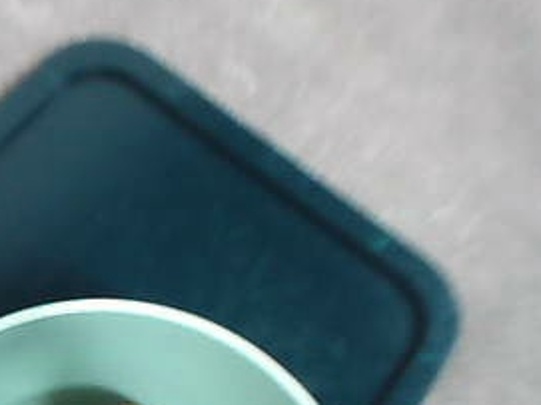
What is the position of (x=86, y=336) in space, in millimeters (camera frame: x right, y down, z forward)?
(-45, 33, 218)

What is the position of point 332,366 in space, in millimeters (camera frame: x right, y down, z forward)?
(19, 51, 282)

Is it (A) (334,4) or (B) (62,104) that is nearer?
(B) (62,104)

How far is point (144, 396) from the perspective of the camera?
240 mm

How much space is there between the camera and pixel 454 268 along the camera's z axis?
1.038ft

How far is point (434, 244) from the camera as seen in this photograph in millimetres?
318

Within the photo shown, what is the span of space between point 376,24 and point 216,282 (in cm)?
13.0

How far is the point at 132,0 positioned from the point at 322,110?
0.08 metres

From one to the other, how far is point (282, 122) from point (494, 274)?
0.09 metres

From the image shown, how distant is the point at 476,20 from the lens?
0.37 metres

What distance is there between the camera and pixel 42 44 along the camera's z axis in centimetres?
31.3

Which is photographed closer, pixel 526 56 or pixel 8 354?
pixel 8 354

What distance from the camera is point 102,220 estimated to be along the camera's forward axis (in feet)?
0.93

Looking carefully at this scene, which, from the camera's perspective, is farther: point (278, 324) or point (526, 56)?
point (526, 56)

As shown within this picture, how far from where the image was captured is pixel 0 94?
0.980ft

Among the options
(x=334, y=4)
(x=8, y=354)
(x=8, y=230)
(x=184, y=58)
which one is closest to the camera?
(x=8, y=354)

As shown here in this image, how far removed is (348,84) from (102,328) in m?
0.16

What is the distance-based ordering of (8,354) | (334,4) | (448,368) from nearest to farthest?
1. (8,354)
2. (448,368)
3. (334,4)

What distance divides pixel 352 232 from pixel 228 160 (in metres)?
0.05

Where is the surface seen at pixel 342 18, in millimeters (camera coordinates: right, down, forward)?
(26, -68, 356)

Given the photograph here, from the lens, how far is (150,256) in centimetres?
28.2

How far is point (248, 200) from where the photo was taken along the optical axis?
0.30 m

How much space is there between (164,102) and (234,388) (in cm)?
12.0
